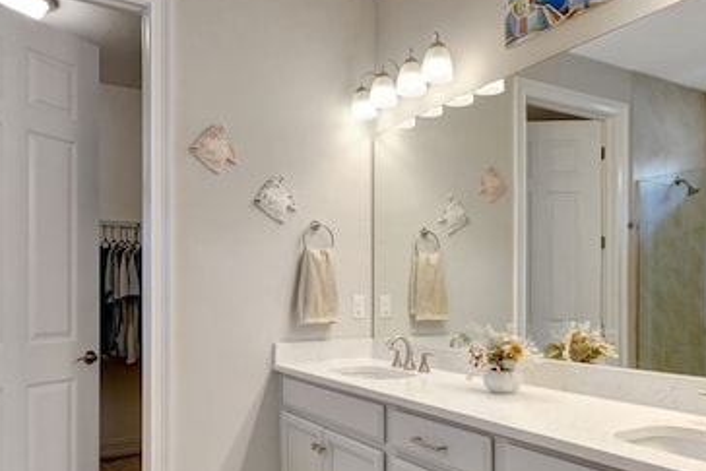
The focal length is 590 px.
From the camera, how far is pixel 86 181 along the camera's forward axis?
111 inches

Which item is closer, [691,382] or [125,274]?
[691,382]

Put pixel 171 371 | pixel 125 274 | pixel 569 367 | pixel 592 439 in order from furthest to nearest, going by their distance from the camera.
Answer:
pixel 125 274
pixel 171 371
pixel 569 367
pixel 592 439

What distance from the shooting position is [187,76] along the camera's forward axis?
8.53 feet

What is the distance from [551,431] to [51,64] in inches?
101

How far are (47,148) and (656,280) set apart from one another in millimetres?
2480

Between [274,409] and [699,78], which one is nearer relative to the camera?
[699,78]

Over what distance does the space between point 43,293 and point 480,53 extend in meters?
2.10

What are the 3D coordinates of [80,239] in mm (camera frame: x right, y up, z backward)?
(-1243, -28, -2750)

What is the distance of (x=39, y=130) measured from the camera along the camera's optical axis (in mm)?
2641

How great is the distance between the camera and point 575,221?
204cm

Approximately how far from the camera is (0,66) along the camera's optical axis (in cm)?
253

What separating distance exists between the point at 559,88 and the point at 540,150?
23 cm

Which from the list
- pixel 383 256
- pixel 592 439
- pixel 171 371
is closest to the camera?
pixel 592 439

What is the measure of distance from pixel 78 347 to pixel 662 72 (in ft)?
8.41

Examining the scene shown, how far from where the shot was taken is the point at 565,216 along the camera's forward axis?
2.08 m

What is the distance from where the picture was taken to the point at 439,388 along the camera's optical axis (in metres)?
2.02

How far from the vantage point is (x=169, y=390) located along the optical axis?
2.43m

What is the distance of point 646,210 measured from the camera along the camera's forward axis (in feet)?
5.84

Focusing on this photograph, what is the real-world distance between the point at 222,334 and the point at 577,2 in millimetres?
1869

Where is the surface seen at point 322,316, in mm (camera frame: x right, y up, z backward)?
(-137, -387, -2734)

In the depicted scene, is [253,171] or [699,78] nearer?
[699,78]

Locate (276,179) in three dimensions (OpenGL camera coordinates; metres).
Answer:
(-0.35, 0.25, -2.75)
